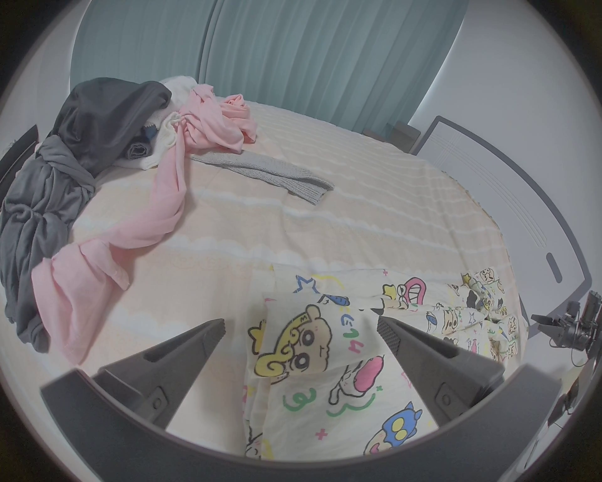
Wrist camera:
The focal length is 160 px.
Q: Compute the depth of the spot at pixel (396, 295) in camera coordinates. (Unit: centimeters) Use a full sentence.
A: The range from the camera to the spot at pixel (396, 295) is 14.1 cm.
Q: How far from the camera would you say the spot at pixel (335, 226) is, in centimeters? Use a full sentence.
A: The spot at pixel (335, 226) appears at a camera distance of 21.1 cm.
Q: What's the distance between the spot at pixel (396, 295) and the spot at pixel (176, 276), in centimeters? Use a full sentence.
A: The distance separating the spot at pixel (396, 295) and the spot at pixel (176, 276) is roughly 19.9 cm.
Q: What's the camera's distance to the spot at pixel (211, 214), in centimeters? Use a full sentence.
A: The spot at pixel (211, 214) sits 16.1 cm from the camera.
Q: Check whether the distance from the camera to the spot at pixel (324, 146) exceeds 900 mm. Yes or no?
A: no
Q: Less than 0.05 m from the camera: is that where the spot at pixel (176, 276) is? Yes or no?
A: no
